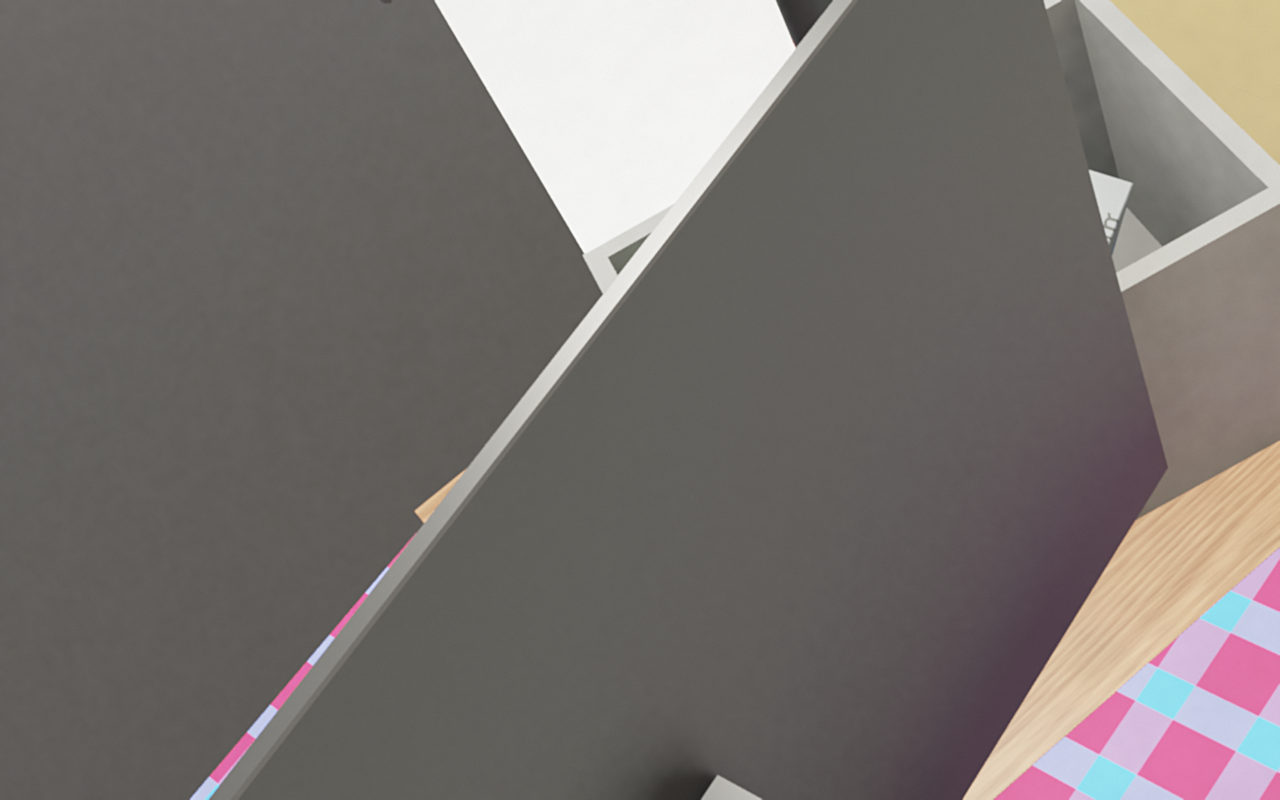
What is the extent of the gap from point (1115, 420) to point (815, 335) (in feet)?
0.809

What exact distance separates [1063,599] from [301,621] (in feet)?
2.831

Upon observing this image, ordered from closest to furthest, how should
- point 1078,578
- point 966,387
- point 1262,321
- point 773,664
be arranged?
point 773,664, point 966,387, point 1078,578, point 1262,321

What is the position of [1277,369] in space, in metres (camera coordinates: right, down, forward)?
(0.315, -0.015, 0.899)

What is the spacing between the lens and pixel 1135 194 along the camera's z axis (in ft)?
3.395

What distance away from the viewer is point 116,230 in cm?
126.0

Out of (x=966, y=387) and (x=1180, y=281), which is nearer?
(x=966, y=387)

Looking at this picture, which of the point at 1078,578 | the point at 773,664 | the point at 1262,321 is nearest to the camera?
the point at 773,664

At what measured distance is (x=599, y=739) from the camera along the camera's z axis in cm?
56.3

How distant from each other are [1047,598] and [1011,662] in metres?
0.033

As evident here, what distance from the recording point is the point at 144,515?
1.361 metres

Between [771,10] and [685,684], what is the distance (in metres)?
2.095

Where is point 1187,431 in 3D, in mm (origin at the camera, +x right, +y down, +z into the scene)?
(273, 16, 907)

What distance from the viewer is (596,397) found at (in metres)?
0.512

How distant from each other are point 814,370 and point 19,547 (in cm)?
86.6

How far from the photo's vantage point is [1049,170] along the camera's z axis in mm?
670

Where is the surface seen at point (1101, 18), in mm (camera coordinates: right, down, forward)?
(235, -194, 927)

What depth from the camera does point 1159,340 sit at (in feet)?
2.794

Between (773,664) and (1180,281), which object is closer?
(773,664)

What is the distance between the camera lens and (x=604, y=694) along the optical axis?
558mm

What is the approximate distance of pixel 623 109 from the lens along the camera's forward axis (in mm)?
2566

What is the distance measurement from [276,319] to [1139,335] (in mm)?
745
